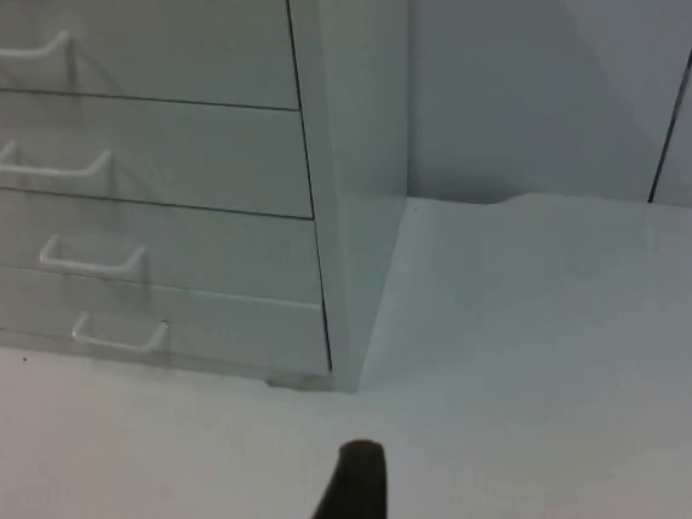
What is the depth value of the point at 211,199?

About 46.0 cm.

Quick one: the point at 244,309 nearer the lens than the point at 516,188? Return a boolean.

True

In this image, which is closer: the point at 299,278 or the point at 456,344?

The point at 299,278.

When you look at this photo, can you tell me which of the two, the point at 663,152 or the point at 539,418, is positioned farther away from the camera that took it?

The point at 663,152.

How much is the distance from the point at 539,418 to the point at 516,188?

About 27.3 cm.

